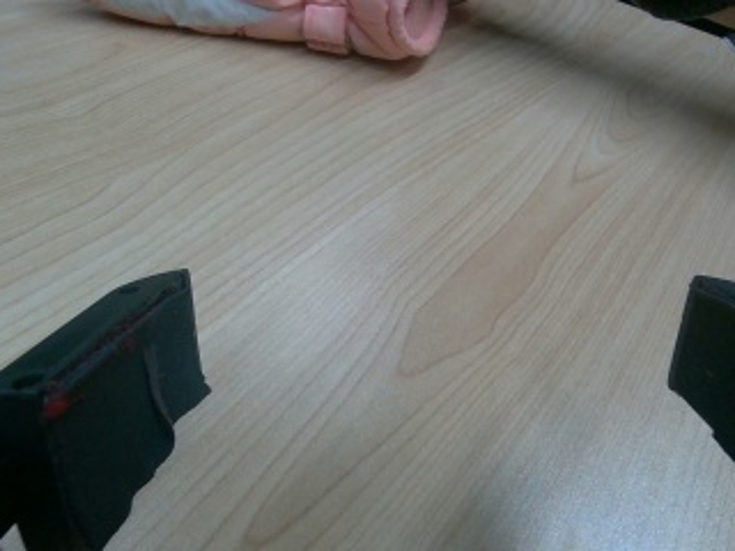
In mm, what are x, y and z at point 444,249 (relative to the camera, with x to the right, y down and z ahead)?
(28, -10, 181)

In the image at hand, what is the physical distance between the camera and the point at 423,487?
0.124 meters

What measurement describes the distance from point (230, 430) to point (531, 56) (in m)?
0.272

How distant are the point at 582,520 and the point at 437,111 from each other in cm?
18.8

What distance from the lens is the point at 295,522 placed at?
0.117 m

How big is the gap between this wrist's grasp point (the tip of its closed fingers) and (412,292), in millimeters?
53

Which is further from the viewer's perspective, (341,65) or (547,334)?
(341,65)

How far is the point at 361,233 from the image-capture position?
18.3 centimetres

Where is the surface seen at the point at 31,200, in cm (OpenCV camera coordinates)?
(-11.9, -2.6, 18.0)

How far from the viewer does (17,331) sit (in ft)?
0.476

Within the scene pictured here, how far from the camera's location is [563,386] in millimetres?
146

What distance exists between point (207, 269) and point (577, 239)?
136 mm

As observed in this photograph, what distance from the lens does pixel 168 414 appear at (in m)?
0.085

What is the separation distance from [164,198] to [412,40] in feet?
0.469

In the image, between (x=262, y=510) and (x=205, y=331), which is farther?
(x=205, y=331)

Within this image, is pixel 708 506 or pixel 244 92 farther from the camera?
pixel 244 92

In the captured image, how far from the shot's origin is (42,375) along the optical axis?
0.062m

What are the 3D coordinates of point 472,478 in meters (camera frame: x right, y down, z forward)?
(0.027, 0.052, 0.127)

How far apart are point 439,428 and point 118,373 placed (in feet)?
0.291

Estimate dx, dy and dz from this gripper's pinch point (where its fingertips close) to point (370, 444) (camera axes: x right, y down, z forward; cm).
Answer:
(-1.3, 3.7, 1.8)

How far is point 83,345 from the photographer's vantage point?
6.8 cm

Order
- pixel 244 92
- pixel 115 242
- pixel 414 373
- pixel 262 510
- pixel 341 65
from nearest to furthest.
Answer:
pixel 262 510 → pixel 414 373 → pixel 115 242 → pixel 244 92 → pixel 341 65

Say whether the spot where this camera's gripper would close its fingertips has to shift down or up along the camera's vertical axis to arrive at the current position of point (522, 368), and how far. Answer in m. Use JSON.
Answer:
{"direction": "down", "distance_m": 0.021}

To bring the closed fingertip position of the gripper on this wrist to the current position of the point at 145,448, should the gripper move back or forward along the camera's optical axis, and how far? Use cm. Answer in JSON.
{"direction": "back", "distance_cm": 3.4}

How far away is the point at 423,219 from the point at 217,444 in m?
0.108

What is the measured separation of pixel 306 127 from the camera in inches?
8.84

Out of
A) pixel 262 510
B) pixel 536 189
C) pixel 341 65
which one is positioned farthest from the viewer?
pixel 341 65
